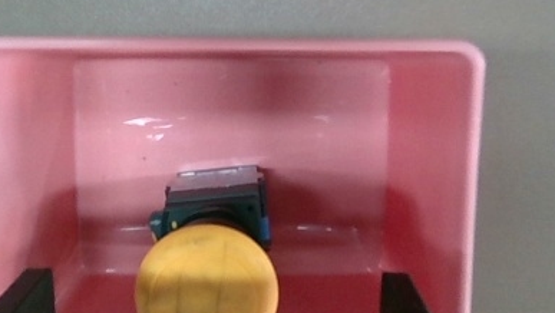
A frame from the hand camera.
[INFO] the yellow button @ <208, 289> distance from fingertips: 1.9 centimeters
